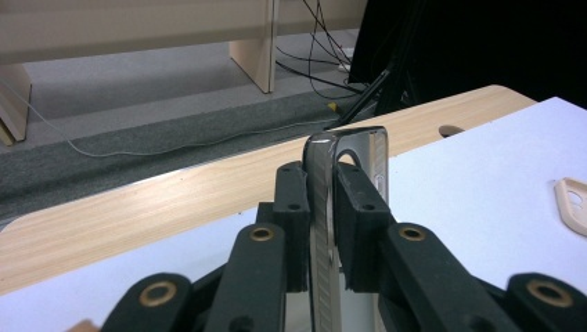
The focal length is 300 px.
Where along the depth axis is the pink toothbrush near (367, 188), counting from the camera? not visible
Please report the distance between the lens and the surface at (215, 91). 1.72 m
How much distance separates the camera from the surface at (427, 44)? 1.31 m
